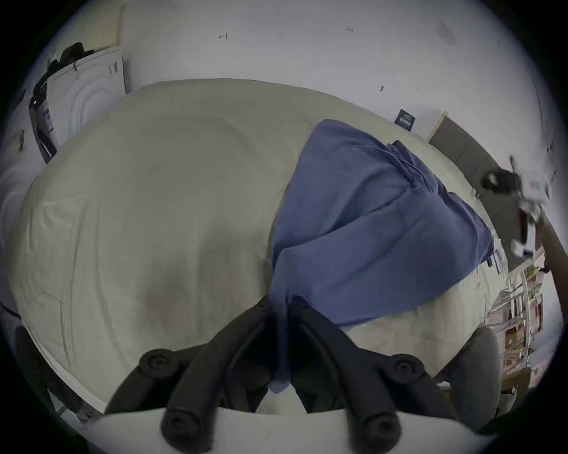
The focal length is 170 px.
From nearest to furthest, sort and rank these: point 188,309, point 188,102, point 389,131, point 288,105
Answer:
point 188,309 → point 188,102 → point 288,105 → point 389,131

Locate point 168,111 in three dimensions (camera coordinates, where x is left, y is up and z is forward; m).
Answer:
(0.268, 0.268, 0.263)

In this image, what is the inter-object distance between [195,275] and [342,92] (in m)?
1.157

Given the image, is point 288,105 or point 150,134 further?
point 288,105

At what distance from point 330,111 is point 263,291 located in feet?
1.892

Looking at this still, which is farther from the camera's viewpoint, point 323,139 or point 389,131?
point 389,131

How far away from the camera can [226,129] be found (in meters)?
0.240

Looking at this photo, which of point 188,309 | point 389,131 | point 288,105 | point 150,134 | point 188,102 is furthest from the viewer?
point 389,131

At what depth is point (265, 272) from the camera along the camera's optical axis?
13.6 centimetres

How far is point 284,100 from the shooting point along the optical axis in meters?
0.415

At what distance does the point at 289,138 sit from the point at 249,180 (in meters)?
0.133

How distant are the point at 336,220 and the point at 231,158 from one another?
15.2 centimetres

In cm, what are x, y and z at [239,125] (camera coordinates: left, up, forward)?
(8.0, 18.3, 25.6)

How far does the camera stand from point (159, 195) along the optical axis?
0.148m

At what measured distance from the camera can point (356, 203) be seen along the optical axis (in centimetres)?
20.1

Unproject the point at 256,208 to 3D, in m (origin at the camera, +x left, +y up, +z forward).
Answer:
(0.028, 0.019, 0.166)

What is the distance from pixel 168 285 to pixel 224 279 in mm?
49

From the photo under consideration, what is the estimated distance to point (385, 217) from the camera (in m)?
0.199

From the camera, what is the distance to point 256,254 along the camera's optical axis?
142 millimetres

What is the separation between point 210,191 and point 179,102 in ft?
1.241

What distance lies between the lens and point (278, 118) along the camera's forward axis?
307mm

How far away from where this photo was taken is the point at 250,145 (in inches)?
8.84
